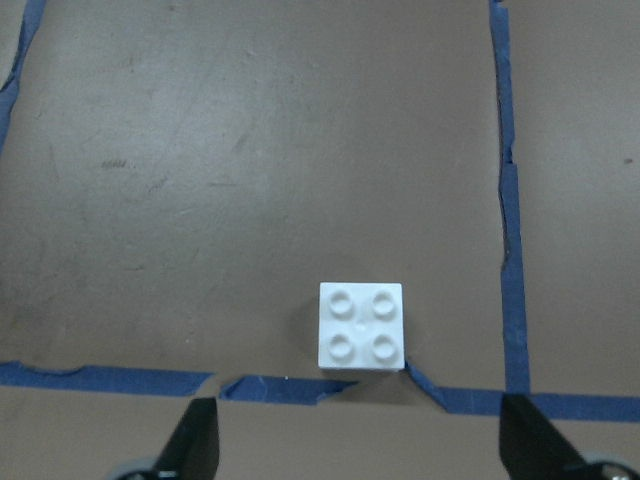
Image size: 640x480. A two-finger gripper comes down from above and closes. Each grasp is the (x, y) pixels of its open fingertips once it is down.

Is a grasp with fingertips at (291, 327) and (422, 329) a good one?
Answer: Yes

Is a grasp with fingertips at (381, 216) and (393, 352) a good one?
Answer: No

